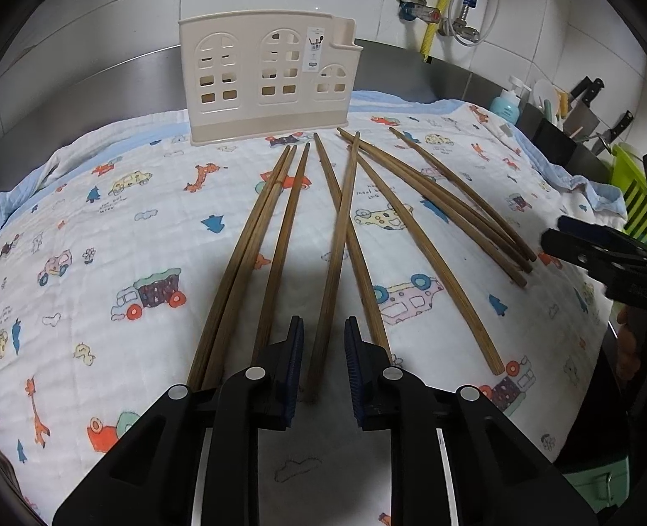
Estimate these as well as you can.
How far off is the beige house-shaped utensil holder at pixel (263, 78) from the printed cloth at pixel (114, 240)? Straight line: 19.8cm.
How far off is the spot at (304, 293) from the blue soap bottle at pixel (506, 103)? Straight line: 57.6cm.
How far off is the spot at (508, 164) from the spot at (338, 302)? Straight line: 39.1cm.
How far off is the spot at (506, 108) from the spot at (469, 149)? Straight line: 23.4cm.
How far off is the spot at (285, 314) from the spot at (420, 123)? Straight line: 36.5cm.
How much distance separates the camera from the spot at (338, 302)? Somewhere near 14.0cm.
